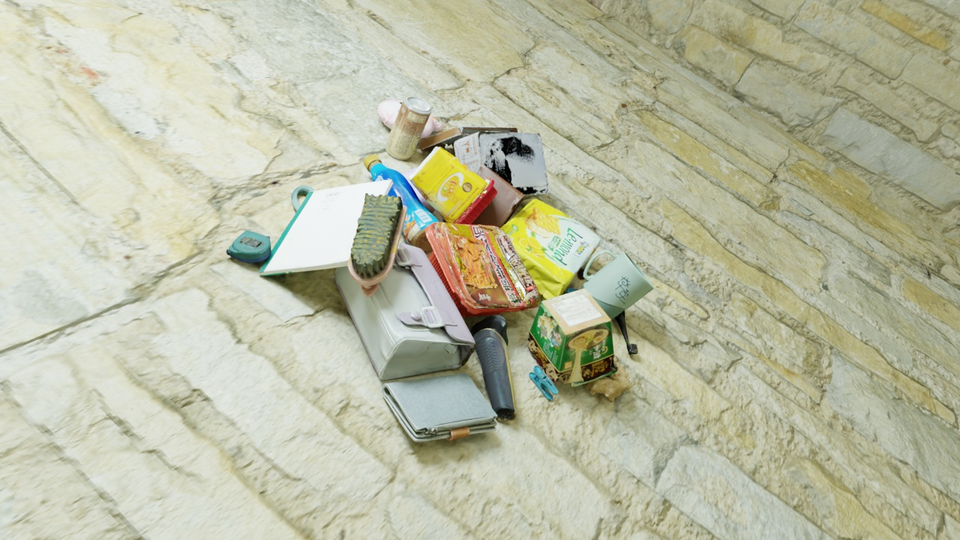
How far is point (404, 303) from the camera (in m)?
0.940
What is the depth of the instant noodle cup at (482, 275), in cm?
109.3
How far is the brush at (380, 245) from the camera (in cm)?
93.7
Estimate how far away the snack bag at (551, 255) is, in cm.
126.8
